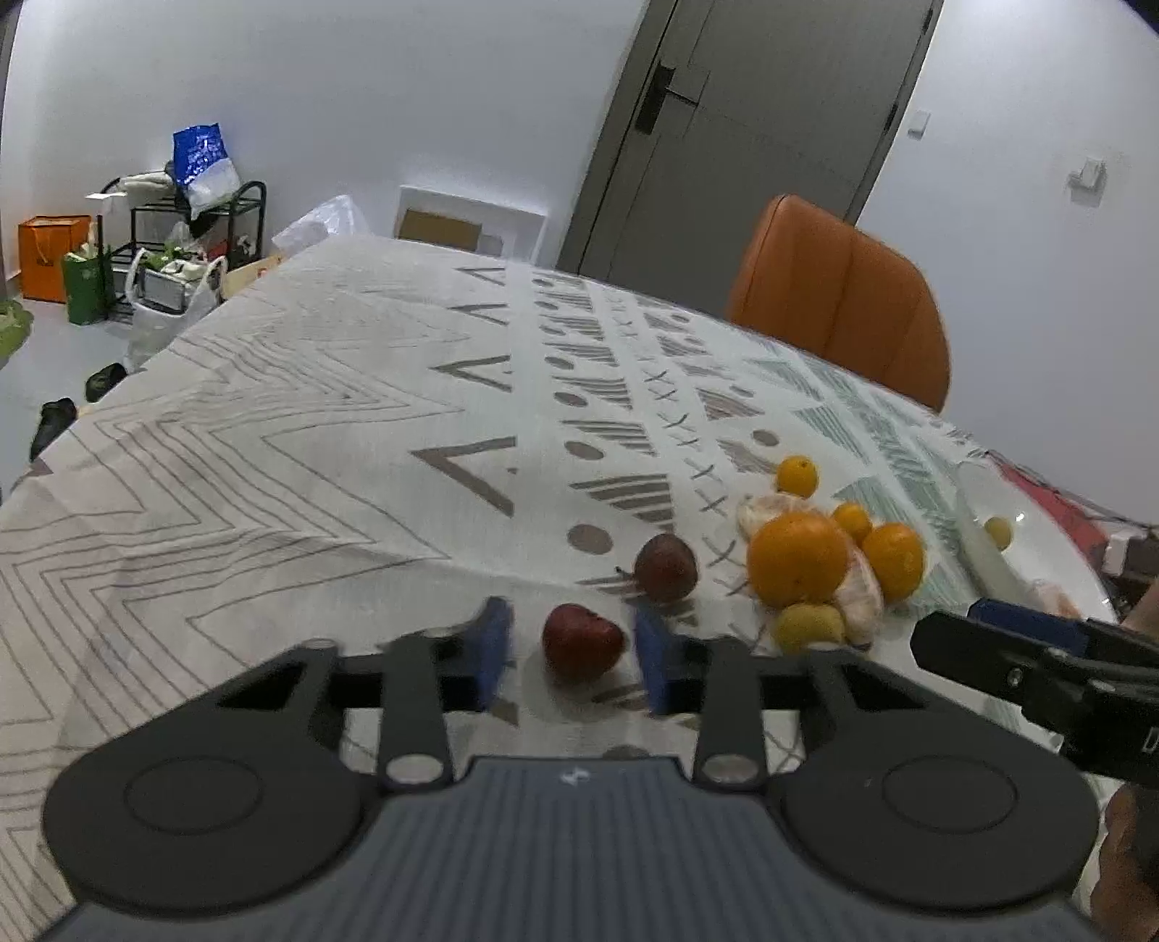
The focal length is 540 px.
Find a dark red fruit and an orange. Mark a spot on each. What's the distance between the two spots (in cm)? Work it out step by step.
Dark red fruit: pixel (581, 642), depth ≈ 14.8 cm
Orange: pixel (798, 557), depth ≈ 19.8 cm
Difference in the image plane ≈ 8.7 cm
Depth difference = 19.8 - 14.8 = 5.0 cm
Straight-line distance = √(difference in the image plane² + depth difference²) = √(8.7² + 5.0²) = 10.0 cm
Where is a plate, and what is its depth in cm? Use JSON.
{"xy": [1028, 567], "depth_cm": 32.3}
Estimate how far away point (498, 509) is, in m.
0.205
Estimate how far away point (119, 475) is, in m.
0.152
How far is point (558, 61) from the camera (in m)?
1.197
